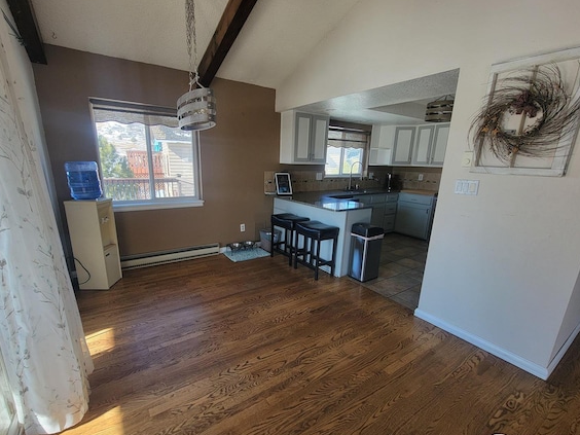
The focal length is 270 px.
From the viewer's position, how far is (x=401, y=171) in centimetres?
591

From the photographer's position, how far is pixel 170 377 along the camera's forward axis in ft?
5.67

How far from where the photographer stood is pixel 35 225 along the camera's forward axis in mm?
1192

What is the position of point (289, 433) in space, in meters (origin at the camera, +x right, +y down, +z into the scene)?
(0.00, 1.16, 1.41)

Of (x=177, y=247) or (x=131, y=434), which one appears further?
(x=177, y=247)

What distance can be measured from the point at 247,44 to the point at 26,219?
9.44ft

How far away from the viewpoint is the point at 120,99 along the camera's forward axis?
3.05m

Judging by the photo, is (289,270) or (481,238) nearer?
(481,238)

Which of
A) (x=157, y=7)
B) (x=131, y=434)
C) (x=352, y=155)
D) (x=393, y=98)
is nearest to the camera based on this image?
(x=131, y=434)

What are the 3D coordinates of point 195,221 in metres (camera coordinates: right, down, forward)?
(-1.35, 0.06, 3.80)

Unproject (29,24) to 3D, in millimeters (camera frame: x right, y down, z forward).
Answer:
(-2131, -1574, 2187)

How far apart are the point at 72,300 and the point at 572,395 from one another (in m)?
3.14

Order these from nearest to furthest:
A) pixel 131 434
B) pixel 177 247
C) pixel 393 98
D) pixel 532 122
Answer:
pixel 131 434 < pixel 532 122 < pixel 393 98 < pixel 177 247

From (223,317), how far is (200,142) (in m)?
2.34

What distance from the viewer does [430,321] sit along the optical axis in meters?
2.47

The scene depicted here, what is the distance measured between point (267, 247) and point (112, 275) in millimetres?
2072

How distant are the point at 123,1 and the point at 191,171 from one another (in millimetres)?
1830

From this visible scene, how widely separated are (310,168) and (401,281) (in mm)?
2436

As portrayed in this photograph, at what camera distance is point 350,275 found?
3.40m

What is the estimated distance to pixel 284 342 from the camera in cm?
212

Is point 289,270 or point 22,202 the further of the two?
point 289,270

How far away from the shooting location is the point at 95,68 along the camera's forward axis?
2877 millimetres

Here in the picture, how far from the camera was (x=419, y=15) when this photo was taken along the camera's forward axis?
2.28 metres
